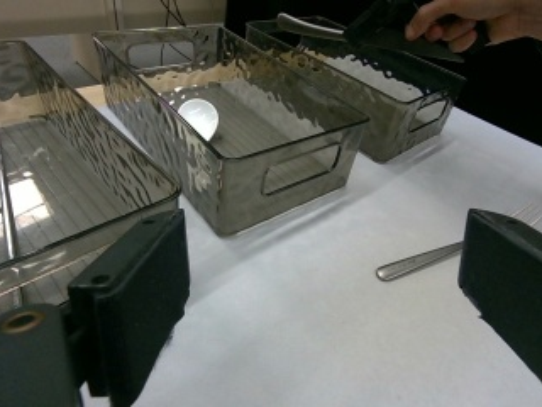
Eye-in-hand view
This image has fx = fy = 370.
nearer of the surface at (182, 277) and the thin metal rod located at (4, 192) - The surface at (182, 277).
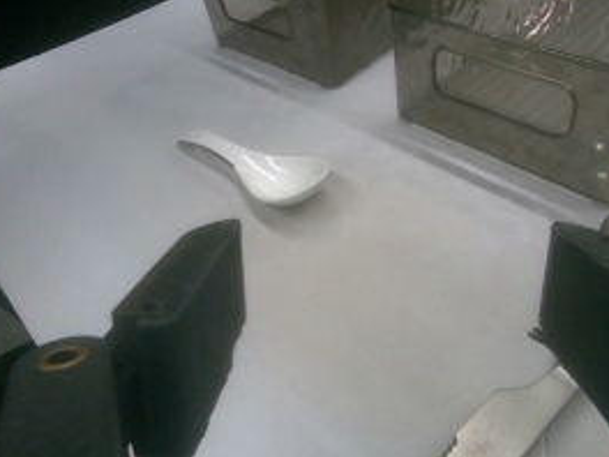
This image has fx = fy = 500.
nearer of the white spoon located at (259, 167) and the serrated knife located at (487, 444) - The serrated knife.
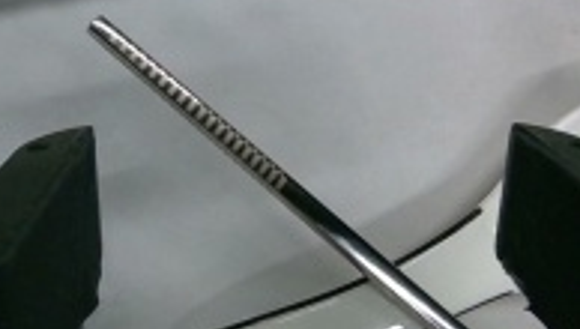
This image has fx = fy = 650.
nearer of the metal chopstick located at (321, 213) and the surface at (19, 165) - The surface at (19, 165).
